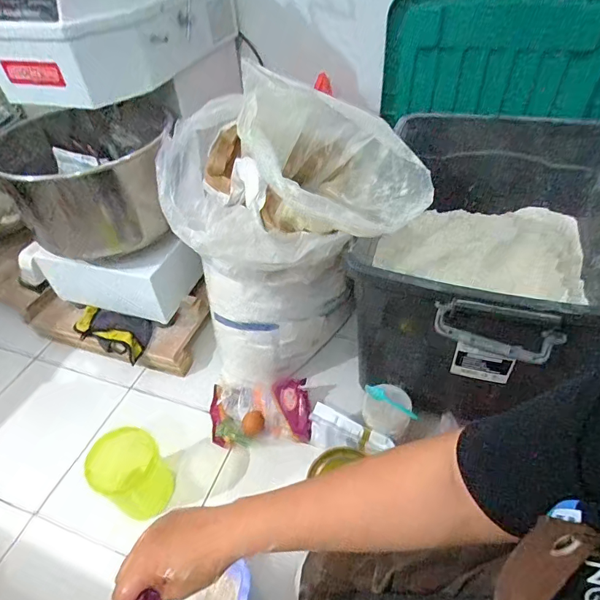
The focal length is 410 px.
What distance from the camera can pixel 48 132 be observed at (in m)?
0.854

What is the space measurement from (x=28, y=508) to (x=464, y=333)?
0.856 m

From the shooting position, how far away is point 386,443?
749mm

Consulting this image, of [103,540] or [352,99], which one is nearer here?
[103,540]

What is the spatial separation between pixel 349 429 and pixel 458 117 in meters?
0.814

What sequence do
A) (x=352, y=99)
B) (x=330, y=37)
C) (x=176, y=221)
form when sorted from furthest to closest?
(x=352, y=99) > (x=330, y=37) > (x=176, y=221)

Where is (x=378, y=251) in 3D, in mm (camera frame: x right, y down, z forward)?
(178, -109, 939)

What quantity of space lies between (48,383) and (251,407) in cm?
52.2

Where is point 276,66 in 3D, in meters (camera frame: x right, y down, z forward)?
(-0.072, -0.733, 1.296)

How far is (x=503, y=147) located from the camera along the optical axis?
41.17 inches

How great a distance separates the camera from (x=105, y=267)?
2.911 feet

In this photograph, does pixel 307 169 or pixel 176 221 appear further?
pixel 307 169

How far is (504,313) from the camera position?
562 mm

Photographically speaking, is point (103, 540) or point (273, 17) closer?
point (103, 540)

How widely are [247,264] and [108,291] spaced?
48.4cm

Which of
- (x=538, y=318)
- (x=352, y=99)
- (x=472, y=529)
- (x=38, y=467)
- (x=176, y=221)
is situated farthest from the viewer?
(x=352, y=99)

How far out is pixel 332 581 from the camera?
534mm

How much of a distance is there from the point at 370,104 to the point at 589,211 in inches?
25.80

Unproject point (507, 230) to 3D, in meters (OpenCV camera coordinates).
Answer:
(0.500, -0.168, 0.994)

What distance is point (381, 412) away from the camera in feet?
2.495

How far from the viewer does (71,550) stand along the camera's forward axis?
72.8 centimetres

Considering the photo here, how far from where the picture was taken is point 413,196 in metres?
0.641

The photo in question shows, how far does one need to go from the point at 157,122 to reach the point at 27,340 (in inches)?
25.85
